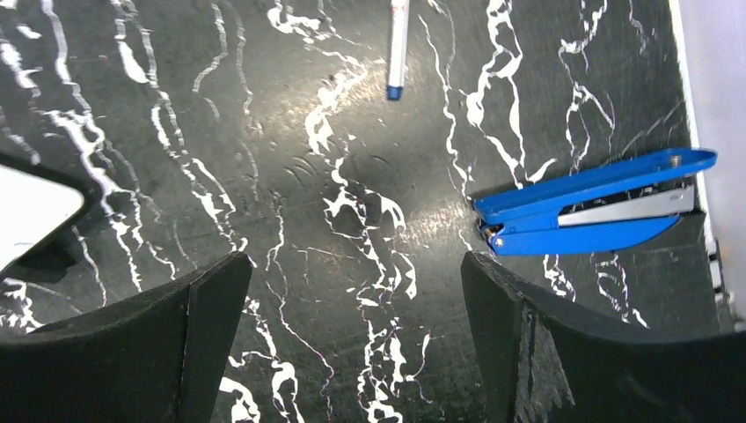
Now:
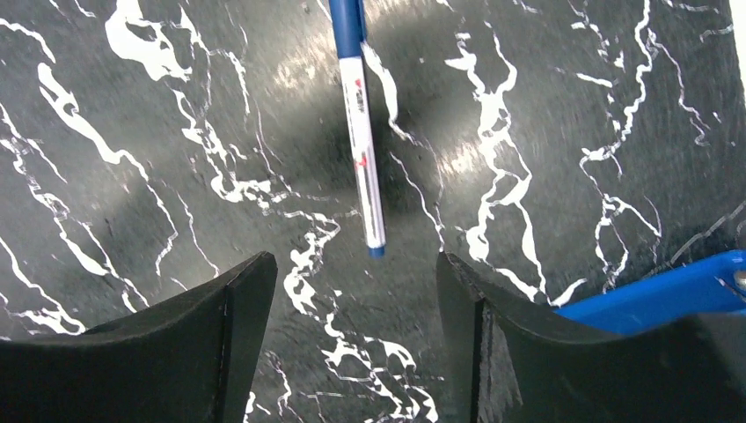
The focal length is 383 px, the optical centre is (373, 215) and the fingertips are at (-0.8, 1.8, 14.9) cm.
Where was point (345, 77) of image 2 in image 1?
out of view
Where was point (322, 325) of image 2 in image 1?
[330, 170]
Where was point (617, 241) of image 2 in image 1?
[582, 127]
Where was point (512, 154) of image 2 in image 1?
[510, 35]
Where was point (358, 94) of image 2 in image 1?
out of view
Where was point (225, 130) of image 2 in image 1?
out of view
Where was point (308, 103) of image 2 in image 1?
out of view
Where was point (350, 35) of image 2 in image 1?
out of view
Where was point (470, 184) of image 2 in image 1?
[475, 54]
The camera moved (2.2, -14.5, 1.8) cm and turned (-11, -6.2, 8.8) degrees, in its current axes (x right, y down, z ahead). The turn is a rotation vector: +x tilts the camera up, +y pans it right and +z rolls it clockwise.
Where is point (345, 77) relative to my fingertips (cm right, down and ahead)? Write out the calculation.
Match in image 1: out of view, so can't triangulate
Depth by eye ≈ 17.2 cm
Right of the camera = (x - centre x) * depth / focal length = (345 - 373) * 17.2 / 383 = -1.3 cm
Down from the camera = (y - centre y) * depth / focal length = (77 - 215) * 17.2 / 383 = -6.2 cm
Offset = (right, down, depth) - fingertips = (-1.3, -6.2, 17.2) - (-0.8, 1.8, 14.9) = (-0.5, -8.0, 2.3) cm
If I closed now, would that point be between the fingertips? no
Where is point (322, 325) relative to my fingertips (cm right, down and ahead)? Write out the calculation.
Match in image 1: (330, 170)
Lens distortion: small
Corrected for the turn = (330, 170) rotated by (11, 6.2, -8.8) degrees = (358, 98)
Shift in y = 98 - 325 = -227 px
Pixels from centre = 98 - 215 = -117 px
Depth = (focal length * move down - pixels from centre * move ahead) / shift = (383 * (-14.5) - (-117) * 1.8) / (-227) = (-5553.5 - (-210.6)) / (-227) = -5342.9 / (-227) = 23.5 cm
Right of the camera = (x - centre x) * depth / focal length = (322 - 373) * 23.5 / 383 = -3.1 cm
Down from the camera = (y - centre y) * depth / focal length = (325 - 215) * 23.5 / 383 = 6.7 cm
Offset = (right, down, depth) - fingertips = (-3.1, 6.7, 23.5) - (-0.8, 1.8, 14.9) = (-2.3, 4.9, 8.6) cm
If I closed now, would that point be between the fingertips? no
